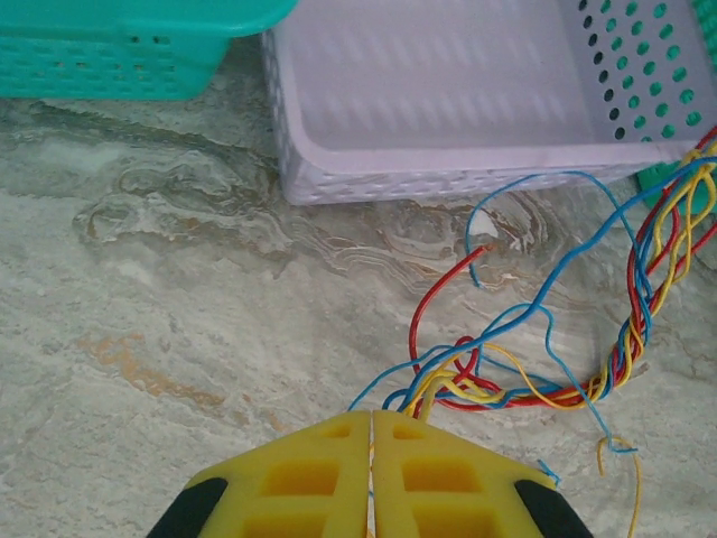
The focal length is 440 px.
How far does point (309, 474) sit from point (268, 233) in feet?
0.588

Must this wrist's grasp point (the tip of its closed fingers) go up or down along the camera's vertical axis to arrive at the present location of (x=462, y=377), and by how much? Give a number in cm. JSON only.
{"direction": "down", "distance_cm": 2.4}

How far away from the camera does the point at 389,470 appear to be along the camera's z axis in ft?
0.216

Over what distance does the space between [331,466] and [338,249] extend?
184mm

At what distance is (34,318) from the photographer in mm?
197

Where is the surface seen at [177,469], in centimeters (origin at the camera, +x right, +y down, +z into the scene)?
(-8.6, 9.2, 20.2)

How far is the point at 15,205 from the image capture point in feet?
0.667

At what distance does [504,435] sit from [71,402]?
225mm

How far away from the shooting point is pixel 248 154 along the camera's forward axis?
0.796 ft

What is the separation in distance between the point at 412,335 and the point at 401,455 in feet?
0.593

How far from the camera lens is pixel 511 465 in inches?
2.63

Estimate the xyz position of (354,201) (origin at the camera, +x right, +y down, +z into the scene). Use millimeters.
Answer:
(-5, -39, 248)

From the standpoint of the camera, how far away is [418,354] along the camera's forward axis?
0.820 feet

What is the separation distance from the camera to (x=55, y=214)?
0.681 feet

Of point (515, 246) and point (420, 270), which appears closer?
point (420, 270)

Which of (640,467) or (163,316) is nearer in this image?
(163,316)

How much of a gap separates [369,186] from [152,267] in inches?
4.51

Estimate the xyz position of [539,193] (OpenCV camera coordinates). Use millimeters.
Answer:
(120, -52, 300)

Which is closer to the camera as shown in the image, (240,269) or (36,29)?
(36,29)

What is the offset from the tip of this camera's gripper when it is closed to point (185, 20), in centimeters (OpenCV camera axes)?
(-5.7, -11.2, 4.2)

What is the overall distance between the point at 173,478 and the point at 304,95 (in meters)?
0.213

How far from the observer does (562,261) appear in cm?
28.2

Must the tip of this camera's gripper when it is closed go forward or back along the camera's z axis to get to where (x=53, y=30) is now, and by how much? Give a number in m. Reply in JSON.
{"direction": "forward", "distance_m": 0.032}

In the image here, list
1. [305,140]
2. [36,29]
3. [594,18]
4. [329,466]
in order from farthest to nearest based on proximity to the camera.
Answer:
[594,18] → [305,140] → [36,29] → [329,466]

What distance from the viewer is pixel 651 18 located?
0.275 m

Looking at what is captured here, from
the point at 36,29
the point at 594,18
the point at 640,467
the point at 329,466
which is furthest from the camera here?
the point at 594,18

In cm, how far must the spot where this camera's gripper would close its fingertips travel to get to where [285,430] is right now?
14.1
